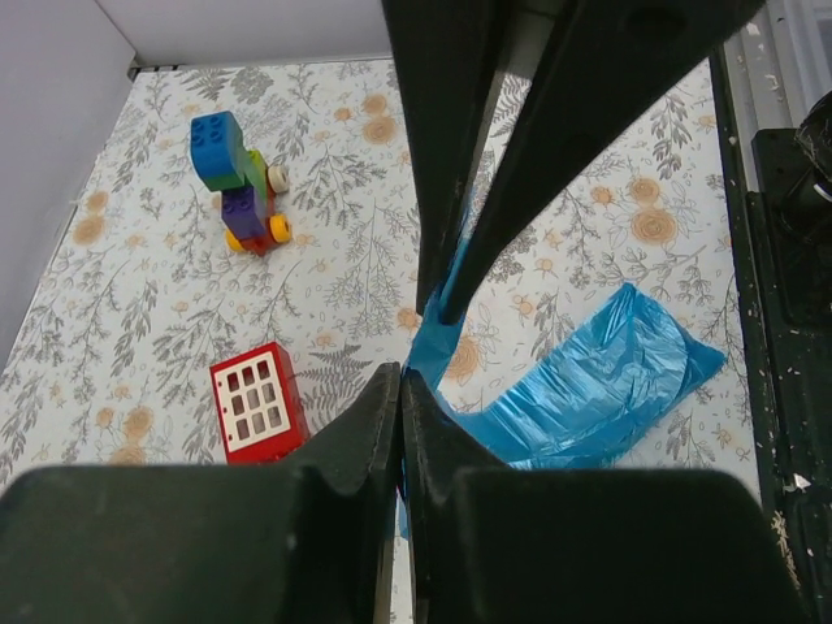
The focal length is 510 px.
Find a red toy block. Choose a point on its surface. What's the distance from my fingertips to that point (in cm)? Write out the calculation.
Where the fingertips would meet: at (401, 378), depth ≈ 14.9 cm
Red toy block: at (264, 428), depth ≈ 41.9 cm
Ahead = object depth − fingertip depth = 41.9 − 14.9 = 27.0 cm
Right of the fingertips ≈ -11.5 cm
Down from the fingertips ≈ 7.4 cm
Distance = √(ahead² + right² + down²) = √(27.0² + (-11.5)² + 7.4²) = 30.3 cm
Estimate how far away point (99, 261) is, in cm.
56.4
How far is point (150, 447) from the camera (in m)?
0.464
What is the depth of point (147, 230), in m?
0.571
